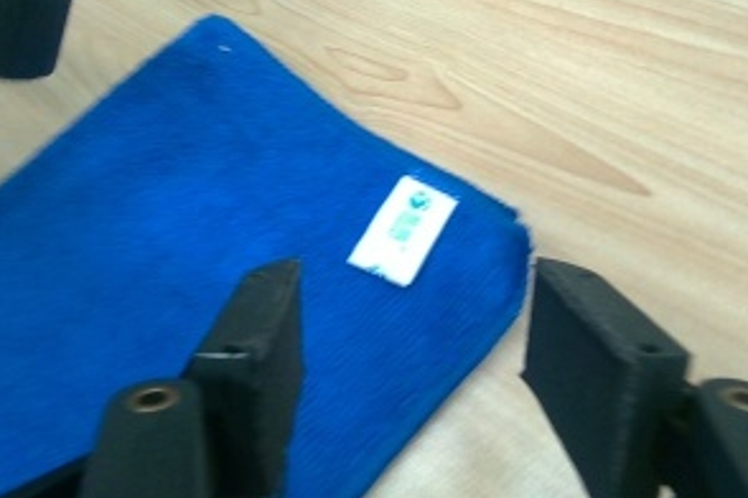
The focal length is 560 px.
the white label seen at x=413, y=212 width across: 0.021m.
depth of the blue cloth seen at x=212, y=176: 0.192m.
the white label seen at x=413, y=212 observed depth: 0.175m.
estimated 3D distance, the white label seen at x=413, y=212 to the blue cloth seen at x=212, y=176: 0.072m.
